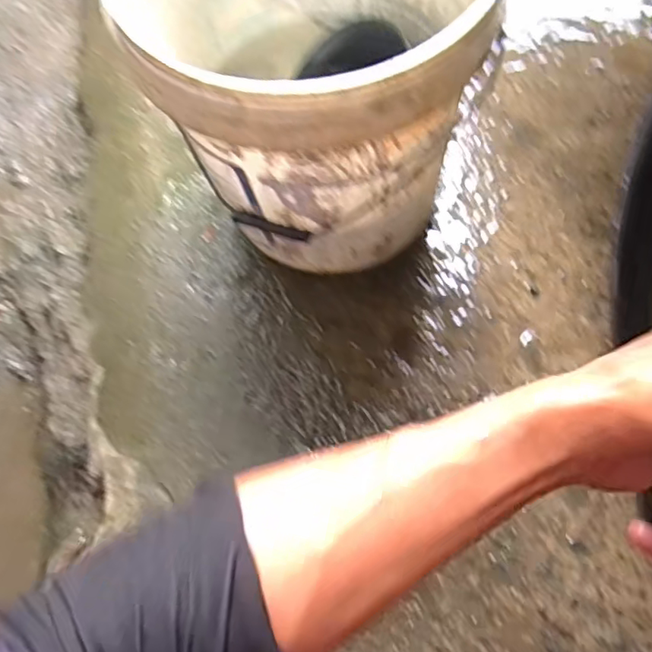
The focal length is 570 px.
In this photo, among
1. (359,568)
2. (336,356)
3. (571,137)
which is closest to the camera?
(359,568)

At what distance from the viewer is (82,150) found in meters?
0.86

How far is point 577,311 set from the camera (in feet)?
2.03

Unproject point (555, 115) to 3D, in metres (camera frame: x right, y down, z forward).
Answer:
(0.298, -0.274, 0.711)

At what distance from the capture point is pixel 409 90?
35.8 centimetres

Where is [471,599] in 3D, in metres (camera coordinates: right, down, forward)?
(0.133, 0.246, 0.536)

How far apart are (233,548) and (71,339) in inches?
23.08

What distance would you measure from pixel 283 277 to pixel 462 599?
36.9cm

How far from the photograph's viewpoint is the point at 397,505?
9.51 inches

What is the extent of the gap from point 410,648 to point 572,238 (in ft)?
1.50

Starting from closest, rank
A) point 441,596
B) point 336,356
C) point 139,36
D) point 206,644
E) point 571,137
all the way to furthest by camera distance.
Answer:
point 206,644, point 139,36, point 441,596, point 336,356, point 571,137

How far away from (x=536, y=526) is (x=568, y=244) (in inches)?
12.30

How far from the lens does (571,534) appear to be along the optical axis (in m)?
0.54

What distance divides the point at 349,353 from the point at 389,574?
38.7cm

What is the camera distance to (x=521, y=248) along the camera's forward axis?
654mm

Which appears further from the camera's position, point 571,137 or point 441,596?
point 571,137

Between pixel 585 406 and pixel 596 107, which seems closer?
pixel 585 406

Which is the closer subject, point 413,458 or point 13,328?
point 413,458

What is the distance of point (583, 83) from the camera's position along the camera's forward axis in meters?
0.72

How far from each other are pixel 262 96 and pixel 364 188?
14.2 cm

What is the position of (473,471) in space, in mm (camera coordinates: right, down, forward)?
(63, 61, 247)

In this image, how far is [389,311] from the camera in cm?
63.7

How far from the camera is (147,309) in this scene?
0.66 metres
